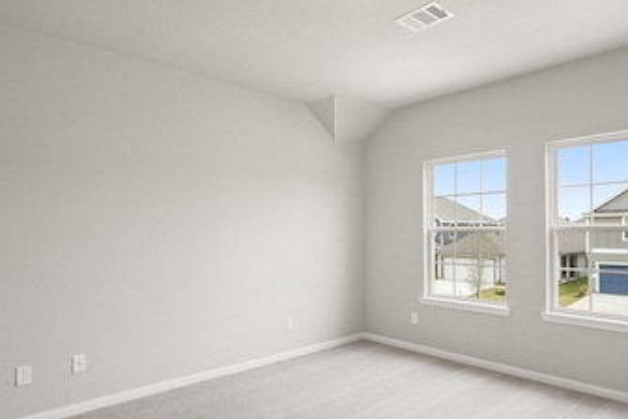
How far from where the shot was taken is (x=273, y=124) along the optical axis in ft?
15.5

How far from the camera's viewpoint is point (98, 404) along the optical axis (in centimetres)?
338

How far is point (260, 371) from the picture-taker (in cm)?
431

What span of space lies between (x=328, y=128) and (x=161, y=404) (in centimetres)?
321

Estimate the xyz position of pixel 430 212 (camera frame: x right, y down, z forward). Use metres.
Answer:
(1.25, 0.05, 5.16)

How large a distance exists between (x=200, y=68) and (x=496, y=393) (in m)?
3.60

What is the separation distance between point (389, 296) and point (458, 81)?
2.40 metres

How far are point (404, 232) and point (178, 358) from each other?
8.95ft

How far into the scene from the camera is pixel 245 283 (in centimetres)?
442

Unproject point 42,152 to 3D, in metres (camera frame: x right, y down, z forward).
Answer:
(-1.89, -0.39, 3.23)

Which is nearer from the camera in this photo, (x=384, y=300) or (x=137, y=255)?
(x=137, y=255)

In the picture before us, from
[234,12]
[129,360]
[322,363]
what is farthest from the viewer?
[322,363]

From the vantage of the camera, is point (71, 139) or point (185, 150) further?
point (185, 150)

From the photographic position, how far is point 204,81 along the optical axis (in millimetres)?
4178

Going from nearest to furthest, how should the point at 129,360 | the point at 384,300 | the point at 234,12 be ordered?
the point at 234,12 → the point at 129,360 → the point at 384,300

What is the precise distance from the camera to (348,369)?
4382 mm

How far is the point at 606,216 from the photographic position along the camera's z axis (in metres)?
3.87

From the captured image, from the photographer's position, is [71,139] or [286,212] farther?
[286,212]

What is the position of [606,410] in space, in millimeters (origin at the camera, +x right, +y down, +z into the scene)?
(2112, 1467, 3426)

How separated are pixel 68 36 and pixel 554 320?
441 centimetres

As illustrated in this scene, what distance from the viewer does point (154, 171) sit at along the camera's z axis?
12.5 ft

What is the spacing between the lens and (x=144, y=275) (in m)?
3.71

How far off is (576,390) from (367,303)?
2338 millimetres
